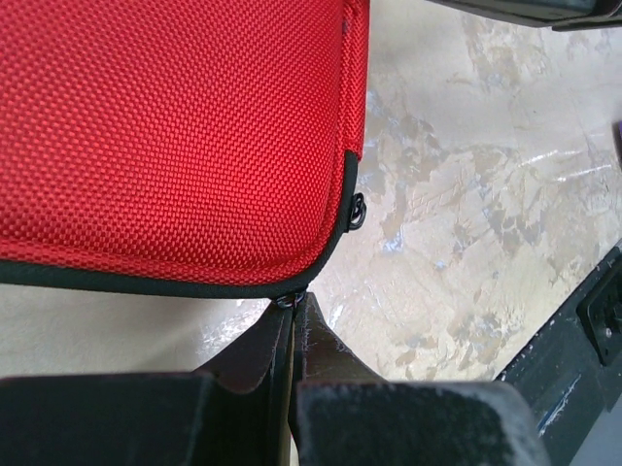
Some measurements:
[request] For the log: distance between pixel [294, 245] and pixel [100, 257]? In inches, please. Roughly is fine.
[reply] roughly 2 in
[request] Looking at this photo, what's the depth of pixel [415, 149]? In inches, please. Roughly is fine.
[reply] roughly 11 in
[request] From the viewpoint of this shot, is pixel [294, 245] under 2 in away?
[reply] no
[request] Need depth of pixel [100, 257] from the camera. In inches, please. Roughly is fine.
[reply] roughly 4 in
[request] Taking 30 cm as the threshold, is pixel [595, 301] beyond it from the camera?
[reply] yes
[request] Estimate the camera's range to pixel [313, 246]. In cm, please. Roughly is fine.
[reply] roughly 12 cm
